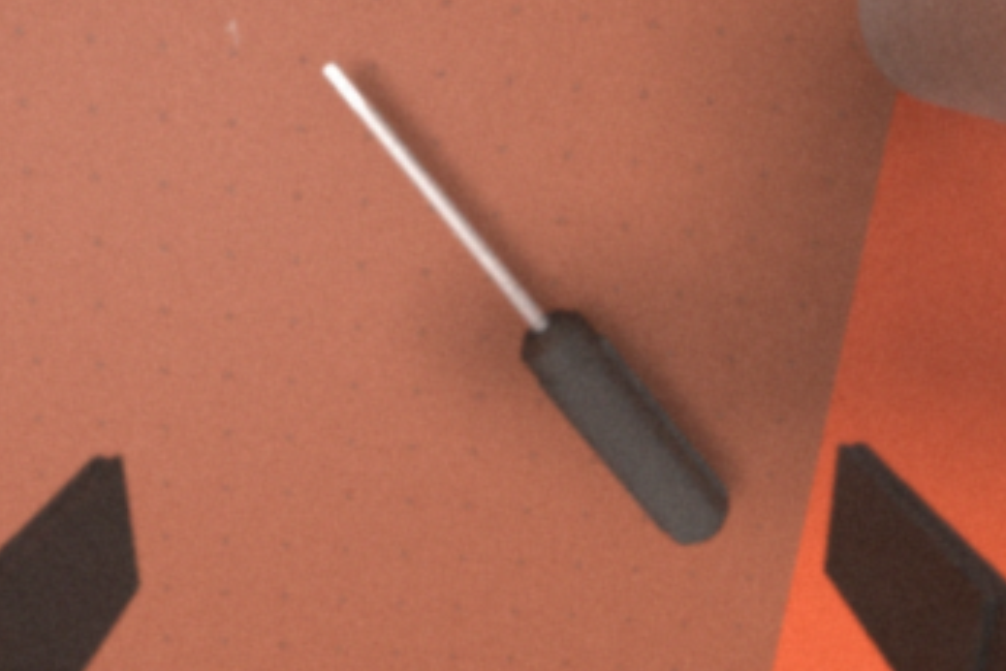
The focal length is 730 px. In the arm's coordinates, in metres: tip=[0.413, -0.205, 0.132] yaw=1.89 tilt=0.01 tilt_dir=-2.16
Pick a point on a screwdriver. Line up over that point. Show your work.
Screwdriver: pixel (582, 376)
Going straight down, the gripper lands at: (486, 312)
Offset right in the picture ~ 0.020 m
Offset up in the picture ~ -0.009 m
Picture right, in the arm's axes = (cos(yaw), sin(yaw)) = (cos(1.89), sin(1.89)) = (-0.314, 0.949)
Picture up, in the arm's axes = (-sin(yaw), cos(yaw)) = (-0.949, -0.314)
Move = offset right * picture right + offset up * picture up = 0.020 * (-0.314, 0.949) + (-0.009) * (-0.949, -0.314) = (0.002, 0.022) m
New position = tip + move = (0.413, -0.205) + (0.002, 0.022) = (0.415, -0.183) m
Distance to move = sqrt(0.002**2 + 0.022**2) = 0.022 m
Lined up before the move (within 0.02 m)? 0.022 >= 0.02, so no
